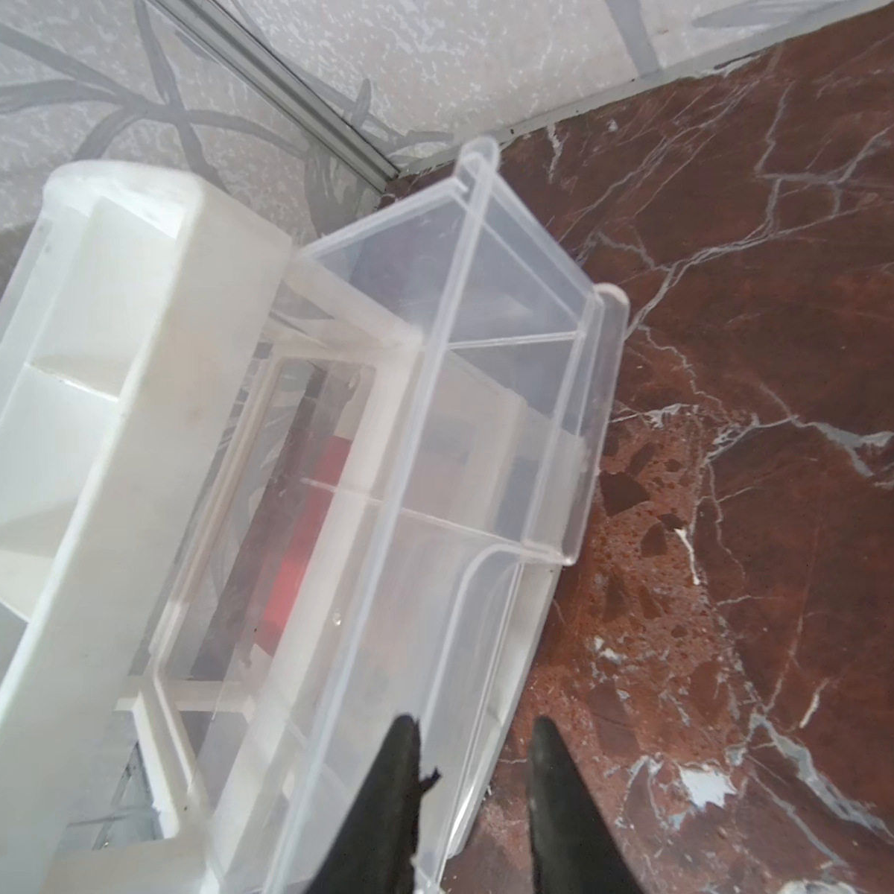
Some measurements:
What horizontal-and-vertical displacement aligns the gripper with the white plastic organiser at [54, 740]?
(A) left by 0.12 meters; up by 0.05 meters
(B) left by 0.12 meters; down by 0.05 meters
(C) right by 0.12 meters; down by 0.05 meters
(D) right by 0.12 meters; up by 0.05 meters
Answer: (B) left by 0.12 meters; down by 0.05 meters
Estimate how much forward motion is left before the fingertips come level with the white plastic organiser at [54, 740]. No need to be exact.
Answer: 0.03 meters
